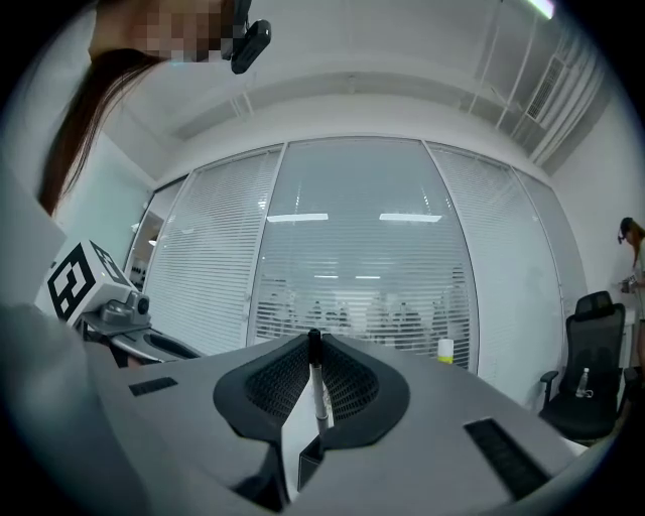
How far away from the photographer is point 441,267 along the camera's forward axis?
1.955ft

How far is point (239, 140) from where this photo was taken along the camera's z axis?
1221mm

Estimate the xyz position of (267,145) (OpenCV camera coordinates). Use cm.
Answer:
(-46.4, -95.2, 108.1)

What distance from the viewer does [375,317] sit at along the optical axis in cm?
57.7

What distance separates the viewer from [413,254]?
0.640 metres

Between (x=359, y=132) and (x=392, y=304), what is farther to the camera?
(x=359, y=132)

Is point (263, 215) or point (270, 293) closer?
point (270, 293)

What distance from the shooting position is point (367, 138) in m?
0.976

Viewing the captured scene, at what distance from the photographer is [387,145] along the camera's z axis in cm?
92.6

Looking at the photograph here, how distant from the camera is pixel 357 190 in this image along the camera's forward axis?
806 millimetres

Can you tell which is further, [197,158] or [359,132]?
[197,158]

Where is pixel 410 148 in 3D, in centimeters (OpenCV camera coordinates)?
(65.5, -80.7, 89.1)

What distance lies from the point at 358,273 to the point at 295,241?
1.124 ft

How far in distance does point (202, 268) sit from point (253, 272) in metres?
0.394

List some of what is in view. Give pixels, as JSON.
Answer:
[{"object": "marker", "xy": [315, 383]}]

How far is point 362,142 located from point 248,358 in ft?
4.364

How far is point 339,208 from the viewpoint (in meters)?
0.782

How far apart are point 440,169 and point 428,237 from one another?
1.884 feet
